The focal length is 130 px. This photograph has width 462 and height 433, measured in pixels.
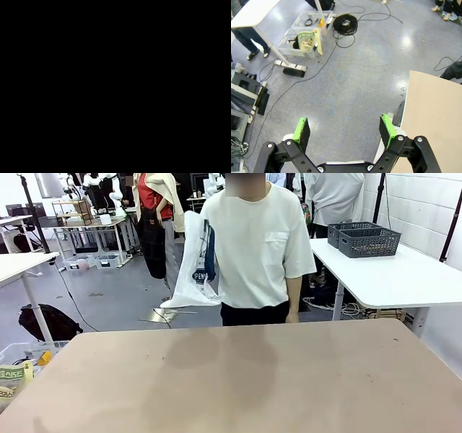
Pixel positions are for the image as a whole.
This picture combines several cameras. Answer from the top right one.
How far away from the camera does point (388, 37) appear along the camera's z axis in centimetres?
151.7

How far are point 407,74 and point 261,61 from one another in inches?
83.15

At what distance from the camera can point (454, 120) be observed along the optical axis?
31.5cm

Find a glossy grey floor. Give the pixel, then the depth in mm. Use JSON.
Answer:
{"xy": [353, 72], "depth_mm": 1423}

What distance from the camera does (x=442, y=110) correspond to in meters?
0.34

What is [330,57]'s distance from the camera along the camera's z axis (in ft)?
5.06

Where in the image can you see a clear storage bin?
(305, 34)

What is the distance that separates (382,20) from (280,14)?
199.5cm

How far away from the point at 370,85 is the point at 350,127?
0.48 metres

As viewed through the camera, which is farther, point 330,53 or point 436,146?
point 330,53

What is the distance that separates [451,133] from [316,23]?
2022 millimetres

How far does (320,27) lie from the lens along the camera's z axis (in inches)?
60.58

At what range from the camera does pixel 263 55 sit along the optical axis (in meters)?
1.82

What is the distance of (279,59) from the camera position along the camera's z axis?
1693 mm

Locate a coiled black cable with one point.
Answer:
(346,22)

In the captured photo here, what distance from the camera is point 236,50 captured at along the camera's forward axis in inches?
84.23

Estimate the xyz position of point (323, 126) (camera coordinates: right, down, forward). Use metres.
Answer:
(-0.227, 0.390, 1.274)

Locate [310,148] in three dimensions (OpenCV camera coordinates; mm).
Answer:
(-364, 618, 1216)

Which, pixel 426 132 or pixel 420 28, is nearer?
pixel 426 132

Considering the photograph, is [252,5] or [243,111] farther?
[243,111]
